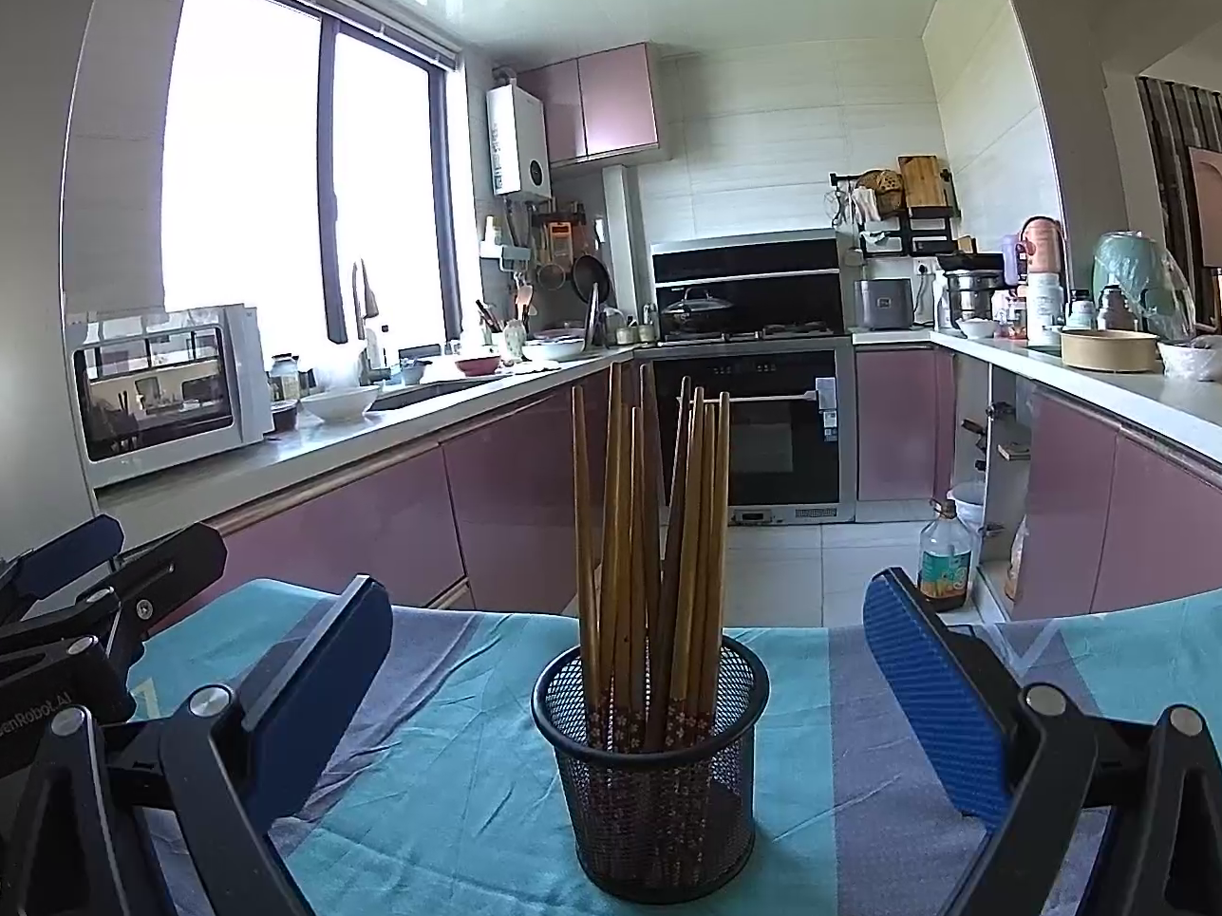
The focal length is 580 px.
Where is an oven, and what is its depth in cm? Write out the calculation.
Pixel: (792, 389)
Edge pixels: (748, 341), (755, 523)
Span in pixels = √((755 − 748)² + (523 − 341)²) = 182 px
Physical span ≈ 76.2 cm
Depth = focal length × physical span / span in pixels = 580 × 76.2 / 182 = 242.8 cm
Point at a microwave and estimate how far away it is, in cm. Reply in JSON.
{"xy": [170, 389], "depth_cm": 70.0}
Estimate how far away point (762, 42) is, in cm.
240.7
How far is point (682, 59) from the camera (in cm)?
257.6
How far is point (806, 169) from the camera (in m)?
2.531
